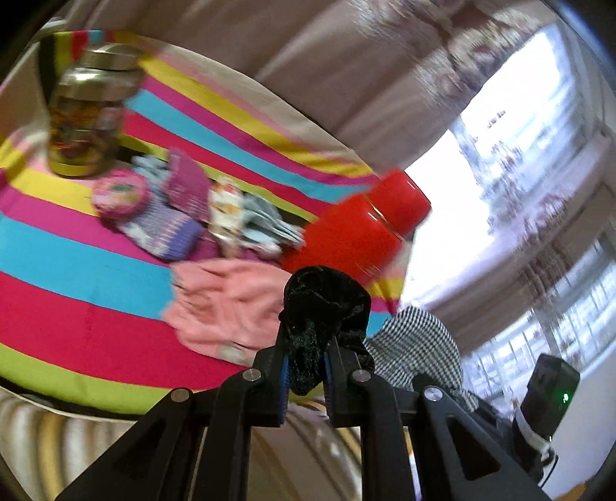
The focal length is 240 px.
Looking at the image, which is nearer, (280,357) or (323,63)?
(280,357)

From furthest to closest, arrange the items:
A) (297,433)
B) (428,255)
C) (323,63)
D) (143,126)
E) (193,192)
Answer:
1. (428,255)
2. (323,63)
3. (143,126)
4. (193,192)
5. (297,433)

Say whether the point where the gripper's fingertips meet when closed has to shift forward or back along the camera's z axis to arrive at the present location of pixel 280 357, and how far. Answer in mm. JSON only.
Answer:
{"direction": "back", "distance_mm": 39}

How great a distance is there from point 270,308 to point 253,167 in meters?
0.40

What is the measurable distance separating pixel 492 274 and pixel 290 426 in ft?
4.30

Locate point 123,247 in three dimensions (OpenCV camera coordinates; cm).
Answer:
(-19.8, -1.9, 20.4)

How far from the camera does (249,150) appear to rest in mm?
530

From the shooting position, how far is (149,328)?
18.4 cm

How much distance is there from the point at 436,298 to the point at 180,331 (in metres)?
1.29

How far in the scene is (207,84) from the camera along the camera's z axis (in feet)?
1.30

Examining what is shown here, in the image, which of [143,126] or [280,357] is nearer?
[280,357]

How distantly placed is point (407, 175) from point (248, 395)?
29.7 centimetres

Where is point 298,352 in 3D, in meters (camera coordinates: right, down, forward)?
(-0.002, 0.040, 0.102)

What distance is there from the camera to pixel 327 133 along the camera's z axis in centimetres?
59.8

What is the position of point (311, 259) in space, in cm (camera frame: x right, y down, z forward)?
(1.1, -0.8, 32.2)

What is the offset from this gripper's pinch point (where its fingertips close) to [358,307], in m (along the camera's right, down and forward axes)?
(0.033, -0.010, 0.005)

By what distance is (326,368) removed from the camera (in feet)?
0.29

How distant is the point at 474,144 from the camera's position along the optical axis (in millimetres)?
641

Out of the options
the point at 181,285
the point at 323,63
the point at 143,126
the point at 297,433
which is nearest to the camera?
the point at 297,433

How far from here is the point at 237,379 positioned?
7.6 centimetres

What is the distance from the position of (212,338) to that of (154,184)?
0.21m

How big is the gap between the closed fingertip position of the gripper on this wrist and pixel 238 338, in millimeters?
120

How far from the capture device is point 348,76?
45.3 cm

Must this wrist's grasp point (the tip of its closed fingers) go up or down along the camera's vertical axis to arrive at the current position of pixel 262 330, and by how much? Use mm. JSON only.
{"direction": "down", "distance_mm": 32}

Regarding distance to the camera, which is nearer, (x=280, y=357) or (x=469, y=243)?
(x=280, y=357)

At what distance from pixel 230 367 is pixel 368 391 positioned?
18.7 cm

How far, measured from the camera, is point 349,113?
0.57m
